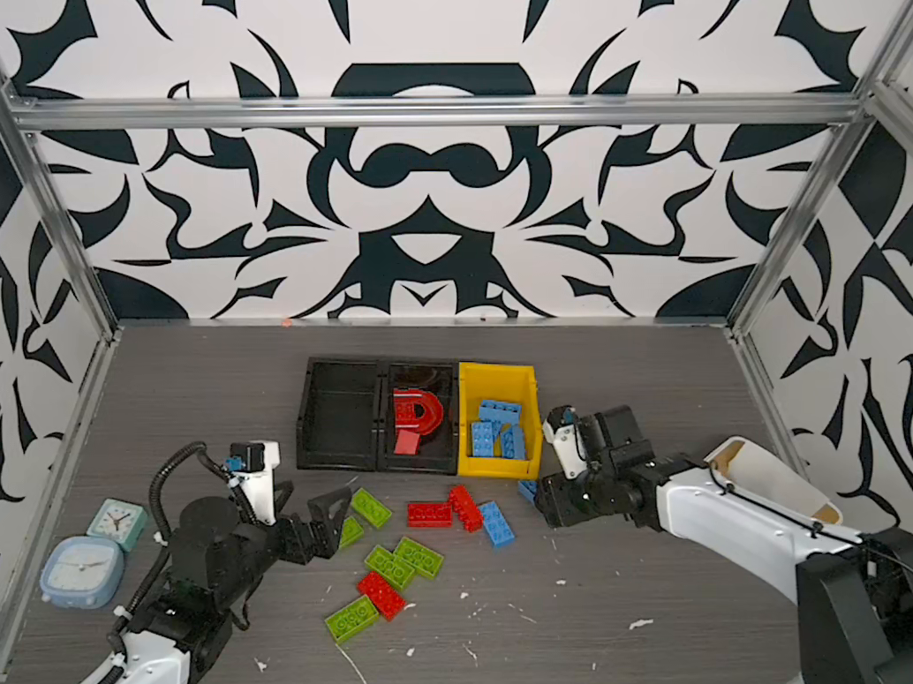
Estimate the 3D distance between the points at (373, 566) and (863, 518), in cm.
67.7
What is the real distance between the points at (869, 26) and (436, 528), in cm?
89.7
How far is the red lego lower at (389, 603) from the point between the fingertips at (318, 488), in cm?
19.1
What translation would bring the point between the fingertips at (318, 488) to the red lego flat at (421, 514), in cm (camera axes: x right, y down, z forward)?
13.5, 5.9, 14.6
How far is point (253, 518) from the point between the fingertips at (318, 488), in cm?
10.9
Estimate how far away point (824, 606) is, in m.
0.47
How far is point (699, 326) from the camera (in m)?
1.28
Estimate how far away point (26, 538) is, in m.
1.01
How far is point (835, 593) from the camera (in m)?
0.46
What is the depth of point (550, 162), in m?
1.05
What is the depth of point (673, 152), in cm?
103.1
